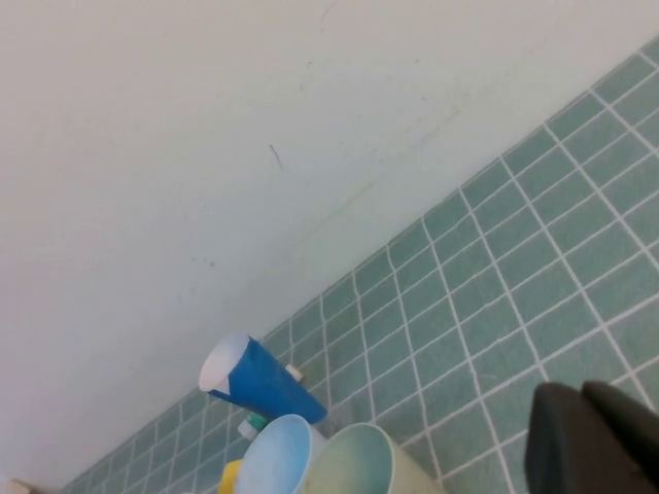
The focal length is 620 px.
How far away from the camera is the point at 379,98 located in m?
0.524

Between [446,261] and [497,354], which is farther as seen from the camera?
[446,261]

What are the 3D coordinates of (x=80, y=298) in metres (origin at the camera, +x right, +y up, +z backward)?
(-0.250, -0.046, -0.652)

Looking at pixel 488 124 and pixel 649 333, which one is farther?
pixel 488 124

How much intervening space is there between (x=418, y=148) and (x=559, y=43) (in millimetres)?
138

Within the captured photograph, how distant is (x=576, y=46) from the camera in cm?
50.3

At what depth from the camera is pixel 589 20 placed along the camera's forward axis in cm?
49.1

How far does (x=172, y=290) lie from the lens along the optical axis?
0.647 meters

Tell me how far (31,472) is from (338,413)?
1.748ft

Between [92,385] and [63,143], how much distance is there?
31.3 centimetres

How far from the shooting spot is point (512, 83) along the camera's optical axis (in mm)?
520

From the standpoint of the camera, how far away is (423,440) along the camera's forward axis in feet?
1.392

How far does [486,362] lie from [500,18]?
267 mm

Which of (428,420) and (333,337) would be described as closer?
(428,420)

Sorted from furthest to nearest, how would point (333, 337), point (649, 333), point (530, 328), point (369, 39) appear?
point (333, 337) > point (369, 39) > point (530, 328) > point (649, 333)

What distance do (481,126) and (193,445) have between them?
43.4cm

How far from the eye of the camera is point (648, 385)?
0.338 m

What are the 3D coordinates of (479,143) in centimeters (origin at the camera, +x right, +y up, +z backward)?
(13.9, 9.9, -55.1)

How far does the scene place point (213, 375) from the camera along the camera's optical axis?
0.475 m

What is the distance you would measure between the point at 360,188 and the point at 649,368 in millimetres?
300

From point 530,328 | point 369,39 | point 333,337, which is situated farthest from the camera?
point 333,337

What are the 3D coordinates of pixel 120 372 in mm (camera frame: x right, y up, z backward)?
(-229, -134, -717)

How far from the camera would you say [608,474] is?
0.267 feet
